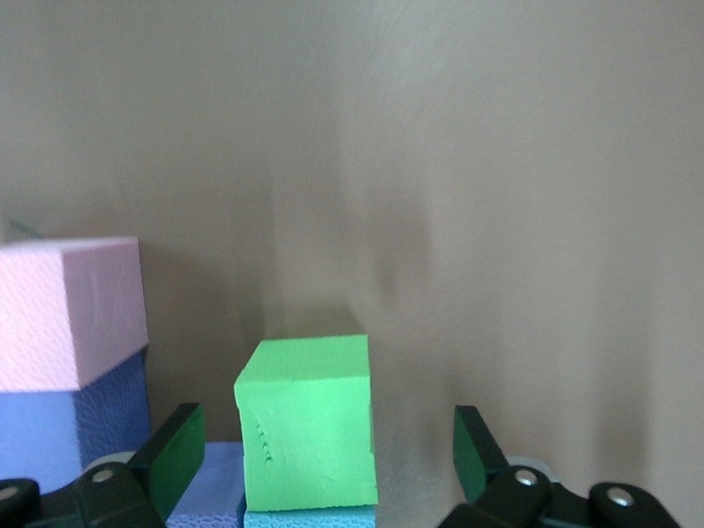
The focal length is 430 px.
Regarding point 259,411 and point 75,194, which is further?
point 75,194

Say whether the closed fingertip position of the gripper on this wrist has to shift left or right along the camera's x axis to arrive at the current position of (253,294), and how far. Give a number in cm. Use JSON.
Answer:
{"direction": "left", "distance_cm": 4.6}

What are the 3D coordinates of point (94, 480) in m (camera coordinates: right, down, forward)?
(-0.063, 0.051, 0.102)

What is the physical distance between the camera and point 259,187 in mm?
228

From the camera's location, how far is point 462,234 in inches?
9.11

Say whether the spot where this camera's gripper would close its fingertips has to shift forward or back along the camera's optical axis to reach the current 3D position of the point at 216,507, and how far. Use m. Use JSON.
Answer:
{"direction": "forward", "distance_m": 0.027}

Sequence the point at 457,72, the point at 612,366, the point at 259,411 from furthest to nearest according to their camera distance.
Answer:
1. the point at 612,366
2. the point at 457,72
3. the point at 259,411

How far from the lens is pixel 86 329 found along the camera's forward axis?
18.6cm

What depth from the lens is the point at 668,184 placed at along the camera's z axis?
228 millimetres

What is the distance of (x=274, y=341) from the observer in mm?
235

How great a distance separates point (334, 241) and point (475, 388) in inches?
4.57

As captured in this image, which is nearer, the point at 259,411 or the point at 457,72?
the point at 259,411

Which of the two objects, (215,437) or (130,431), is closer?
(130,431)

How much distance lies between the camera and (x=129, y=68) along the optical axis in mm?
220

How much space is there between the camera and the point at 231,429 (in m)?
0.25

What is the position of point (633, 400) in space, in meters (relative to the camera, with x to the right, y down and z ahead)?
(0.160, 0.076, 0.244)

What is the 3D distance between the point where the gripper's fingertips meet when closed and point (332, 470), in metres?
0.03

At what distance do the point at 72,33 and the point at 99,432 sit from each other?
0.20 metres

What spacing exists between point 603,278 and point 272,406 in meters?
0.19

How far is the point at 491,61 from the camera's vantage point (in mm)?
219

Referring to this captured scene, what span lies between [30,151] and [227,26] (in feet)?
0.41

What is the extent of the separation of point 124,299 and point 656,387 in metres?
0.30

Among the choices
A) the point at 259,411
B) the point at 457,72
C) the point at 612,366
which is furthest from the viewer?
the point at 612,366

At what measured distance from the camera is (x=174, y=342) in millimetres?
240

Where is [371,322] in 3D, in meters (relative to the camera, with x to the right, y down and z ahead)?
(0.009, 0.030, 0.238)

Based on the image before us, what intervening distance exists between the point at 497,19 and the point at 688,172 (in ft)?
0.43

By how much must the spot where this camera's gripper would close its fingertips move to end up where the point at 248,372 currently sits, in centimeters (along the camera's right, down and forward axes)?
(-3.8, -1.6, 2.6)
